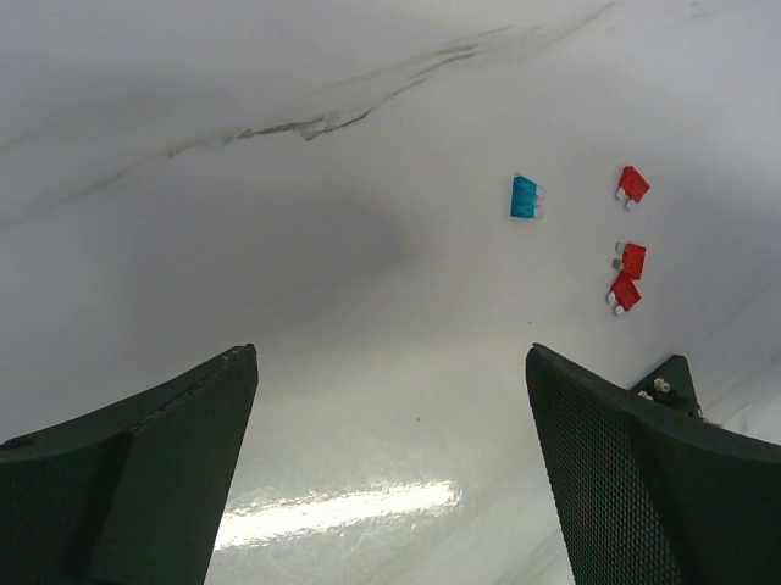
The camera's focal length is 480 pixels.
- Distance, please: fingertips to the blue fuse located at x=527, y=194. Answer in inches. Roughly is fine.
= 5
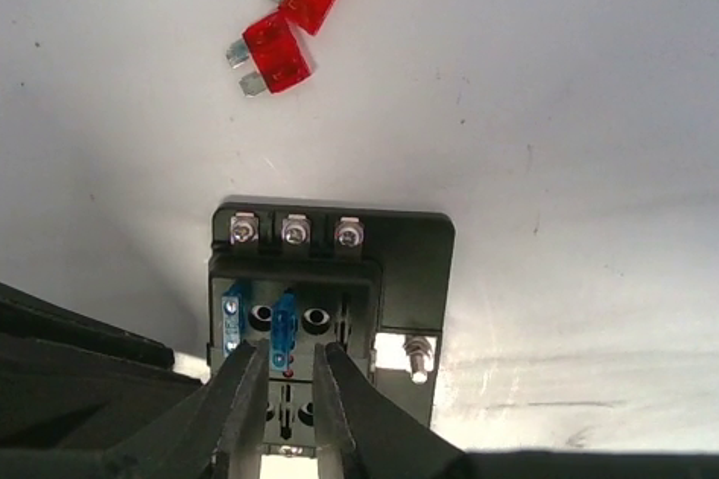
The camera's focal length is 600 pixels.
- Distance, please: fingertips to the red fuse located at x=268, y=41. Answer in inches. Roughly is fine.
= 3
